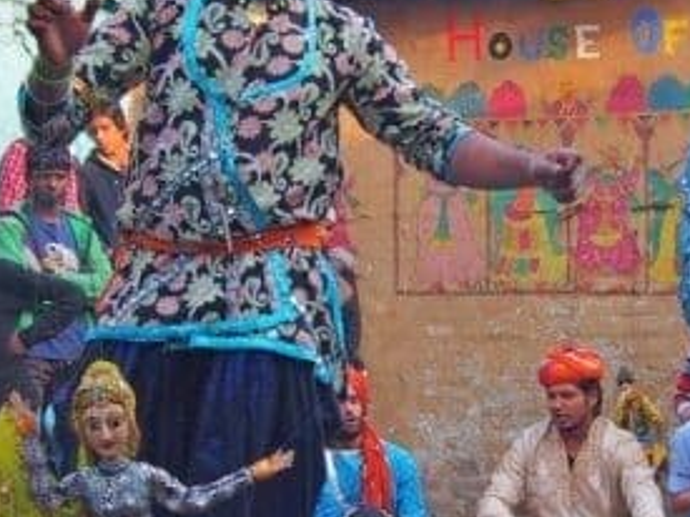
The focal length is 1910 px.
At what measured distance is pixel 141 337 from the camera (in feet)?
12.7

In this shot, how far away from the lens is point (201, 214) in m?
3.80

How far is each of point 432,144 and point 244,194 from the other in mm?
465

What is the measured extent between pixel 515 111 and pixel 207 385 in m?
6.74

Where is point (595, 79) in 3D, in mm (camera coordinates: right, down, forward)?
(1341, -963, 10191)

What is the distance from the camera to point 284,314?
383 cm

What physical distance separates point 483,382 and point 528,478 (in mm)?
2331

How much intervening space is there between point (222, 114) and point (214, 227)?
225mm

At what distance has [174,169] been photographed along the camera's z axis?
3.83 meters

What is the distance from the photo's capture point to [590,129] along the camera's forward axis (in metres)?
10.2

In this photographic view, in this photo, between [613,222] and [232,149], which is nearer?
[232,149]

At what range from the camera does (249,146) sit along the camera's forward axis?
12.5ft

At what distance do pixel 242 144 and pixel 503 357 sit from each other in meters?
6.64

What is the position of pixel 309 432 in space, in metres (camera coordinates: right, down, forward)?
(-0.07, 0.35, 3.90)

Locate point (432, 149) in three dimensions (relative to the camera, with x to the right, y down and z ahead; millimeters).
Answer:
(184, -229, 4023)

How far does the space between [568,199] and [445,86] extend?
6.87 meters

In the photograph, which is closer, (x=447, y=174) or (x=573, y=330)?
(x=447, y=174)

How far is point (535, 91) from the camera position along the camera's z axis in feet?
34.0

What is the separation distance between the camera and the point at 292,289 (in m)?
3.86

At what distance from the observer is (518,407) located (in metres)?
10.3
